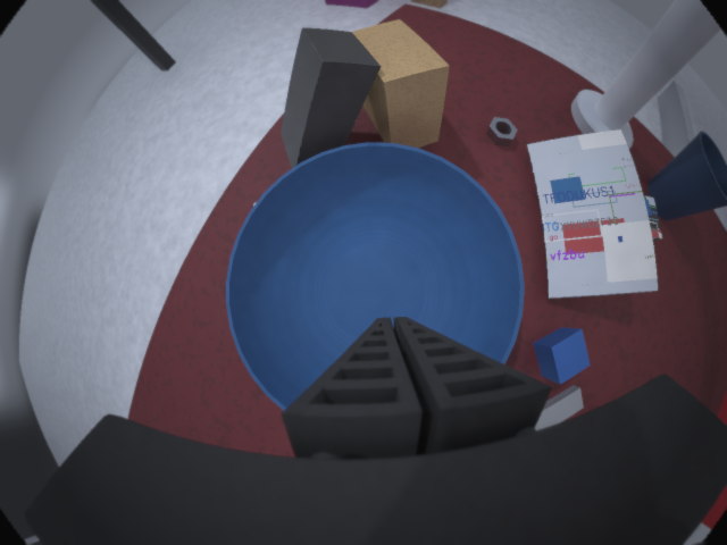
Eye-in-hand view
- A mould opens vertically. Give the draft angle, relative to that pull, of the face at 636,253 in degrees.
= 57
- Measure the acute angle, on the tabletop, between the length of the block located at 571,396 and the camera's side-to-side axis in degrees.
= 20
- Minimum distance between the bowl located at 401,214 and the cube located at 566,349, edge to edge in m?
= 0.050
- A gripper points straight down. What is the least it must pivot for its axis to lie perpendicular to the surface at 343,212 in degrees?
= 38
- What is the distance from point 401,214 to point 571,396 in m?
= 0.219
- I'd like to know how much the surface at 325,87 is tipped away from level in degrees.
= 90
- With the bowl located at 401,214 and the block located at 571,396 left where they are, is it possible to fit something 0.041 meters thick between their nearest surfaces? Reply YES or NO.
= YES
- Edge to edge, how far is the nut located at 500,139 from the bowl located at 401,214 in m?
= 0.093
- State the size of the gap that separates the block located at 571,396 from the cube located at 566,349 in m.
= 0.026
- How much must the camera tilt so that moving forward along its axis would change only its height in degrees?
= 12
